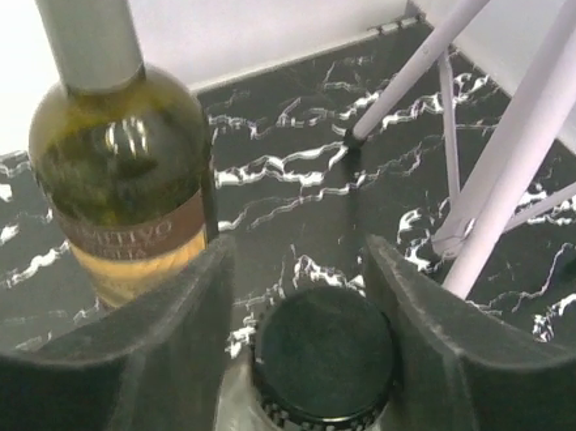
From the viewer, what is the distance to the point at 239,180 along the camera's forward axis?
1.424 feet

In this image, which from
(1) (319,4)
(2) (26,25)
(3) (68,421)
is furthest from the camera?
(1) (319,4)

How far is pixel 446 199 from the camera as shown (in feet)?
1.431

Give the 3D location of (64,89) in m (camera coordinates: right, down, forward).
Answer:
(-0.081, -0.046, 0.185)

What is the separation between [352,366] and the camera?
0.343ft

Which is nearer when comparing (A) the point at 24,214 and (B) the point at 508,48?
(A) the point at 24,214

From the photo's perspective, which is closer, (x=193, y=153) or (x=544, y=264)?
(x=193, y=153)

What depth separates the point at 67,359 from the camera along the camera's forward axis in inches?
2.51

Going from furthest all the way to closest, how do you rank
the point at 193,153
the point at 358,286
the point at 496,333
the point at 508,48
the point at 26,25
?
1. the point at 508,48
2. the point at 26,25
3. the point at 358,286
4. the point at 193,153
5. the point at 496,333

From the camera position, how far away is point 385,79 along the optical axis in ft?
1.702

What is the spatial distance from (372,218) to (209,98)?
19.6 cm

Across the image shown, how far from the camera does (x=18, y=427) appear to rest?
4.7 centimetres

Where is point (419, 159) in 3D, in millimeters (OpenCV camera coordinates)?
(120, -51, 460)

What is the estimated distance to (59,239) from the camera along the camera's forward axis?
393 millimetres

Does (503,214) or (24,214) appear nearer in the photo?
(503,214)

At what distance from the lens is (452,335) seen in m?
0.079

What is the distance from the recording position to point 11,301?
0.364 metres

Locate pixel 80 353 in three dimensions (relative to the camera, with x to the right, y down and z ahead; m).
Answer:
(-0.027, 0.018, 0.068)

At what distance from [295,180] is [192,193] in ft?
0.760

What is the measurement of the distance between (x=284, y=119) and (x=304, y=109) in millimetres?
25

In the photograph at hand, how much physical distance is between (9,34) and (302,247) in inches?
11.54

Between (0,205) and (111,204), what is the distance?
0.856 feet

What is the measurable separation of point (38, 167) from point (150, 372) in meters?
0.153
